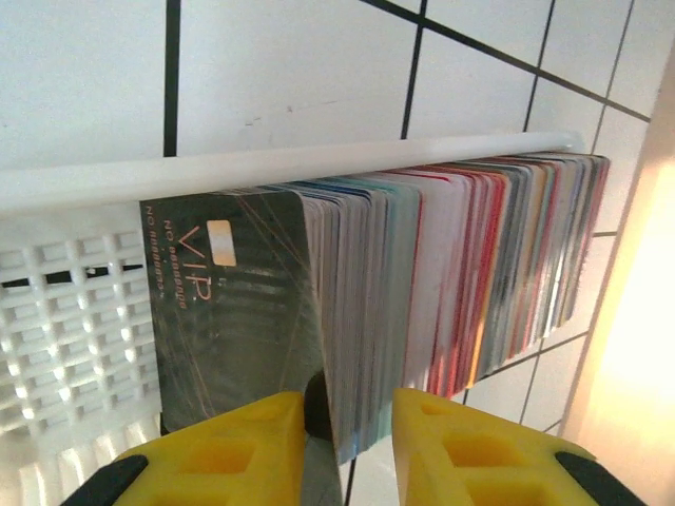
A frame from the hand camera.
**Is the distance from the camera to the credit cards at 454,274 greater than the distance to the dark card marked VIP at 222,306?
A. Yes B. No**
A. Yes

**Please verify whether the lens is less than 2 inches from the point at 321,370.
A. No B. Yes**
A. No

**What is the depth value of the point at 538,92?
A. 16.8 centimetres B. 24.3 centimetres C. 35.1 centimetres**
B. 24.3 centimetres

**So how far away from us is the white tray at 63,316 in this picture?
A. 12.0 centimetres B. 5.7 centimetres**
A. 12.0 centimetres

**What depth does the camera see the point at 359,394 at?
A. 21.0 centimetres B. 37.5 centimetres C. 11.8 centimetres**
C. 11.8 centimetres

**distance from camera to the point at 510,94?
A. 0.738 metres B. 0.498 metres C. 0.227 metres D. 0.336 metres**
C. 0.227 metres

